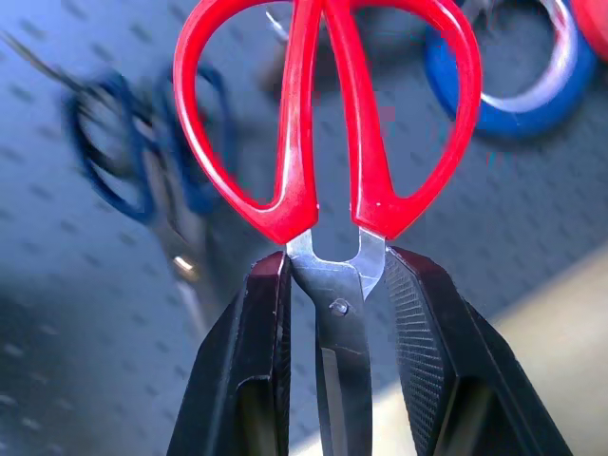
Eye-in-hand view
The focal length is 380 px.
What distance is the surface at (461, 252) from the camera at? In metres, please.
Answer: That's 0.290 metres.
What's the distance to the surface at (508, 217) from the camera position? In metres, please.
Answer: I'd estimate 0.294 metres.
What's the depth to the surface at (364, 232)? In metres, please.
Answer: Close to 0.101 metres.
how much farther is the surface at (518, 71) compared to the surface at (428, 390)
In metres, please.
Answer: 0.199 metres behind.
How far off is the surface at (73, 218) from whoever took this picture? In metres, please.
Answer: I'd say 0.233 metres.
